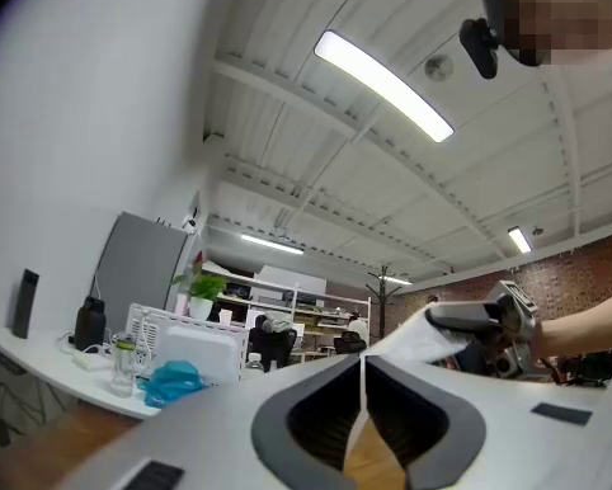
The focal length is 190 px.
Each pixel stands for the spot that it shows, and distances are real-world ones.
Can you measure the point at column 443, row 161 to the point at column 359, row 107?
1.08 meters

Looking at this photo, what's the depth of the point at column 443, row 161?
1.66 meters

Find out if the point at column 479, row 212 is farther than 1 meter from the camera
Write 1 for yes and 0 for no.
1

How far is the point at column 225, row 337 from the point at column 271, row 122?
1.96 meters

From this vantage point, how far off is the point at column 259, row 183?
2.68 meters

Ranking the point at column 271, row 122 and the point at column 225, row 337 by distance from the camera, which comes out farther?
The point at column 271, row 122

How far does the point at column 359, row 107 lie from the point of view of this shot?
1.48 meters

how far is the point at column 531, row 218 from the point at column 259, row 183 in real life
4.24 meters

